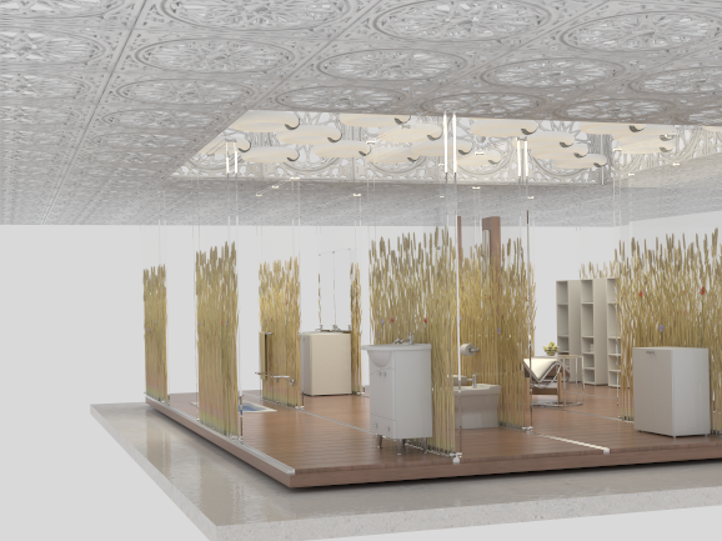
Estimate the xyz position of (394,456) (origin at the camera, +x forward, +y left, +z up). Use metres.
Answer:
(8.28, -0.25, -1.40)

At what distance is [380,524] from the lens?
687 cm

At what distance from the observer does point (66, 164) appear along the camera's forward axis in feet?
40.5

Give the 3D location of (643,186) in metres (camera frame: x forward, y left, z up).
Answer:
(10.18, -2.58, 0.76)

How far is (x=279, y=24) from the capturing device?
6560 mm

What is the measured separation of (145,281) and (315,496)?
7.92 m

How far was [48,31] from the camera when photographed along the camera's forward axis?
6.61 metres

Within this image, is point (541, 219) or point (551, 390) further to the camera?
point (541, 219)

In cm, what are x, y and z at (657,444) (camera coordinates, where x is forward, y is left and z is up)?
(873, -234, -137)

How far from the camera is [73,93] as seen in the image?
27.6ft

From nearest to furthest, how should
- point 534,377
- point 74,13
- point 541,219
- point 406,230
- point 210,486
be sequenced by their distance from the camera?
point 74,13 < point 210,486 < point 406,230 < point 534,377 < point 541,219

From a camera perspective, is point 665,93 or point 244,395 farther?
point 244,395

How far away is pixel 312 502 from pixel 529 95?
375 centimetres

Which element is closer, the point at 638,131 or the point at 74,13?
the point at 74,13

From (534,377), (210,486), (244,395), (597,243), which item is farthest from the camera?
(597,243)

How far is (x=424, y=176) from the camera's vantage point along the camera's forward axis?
8.56 m

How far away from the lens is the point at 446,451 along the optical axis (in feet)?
26.8

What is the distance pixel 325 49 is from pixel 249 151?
645cm

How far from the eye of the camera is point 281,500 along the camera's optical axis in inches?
292

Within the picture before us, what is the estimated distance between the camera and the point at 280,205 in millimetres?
12882

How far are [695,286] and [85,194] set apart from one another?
905 centimetres

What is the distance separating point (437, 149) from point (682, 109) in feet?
8.81

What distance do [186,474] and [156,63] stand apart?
324 cm
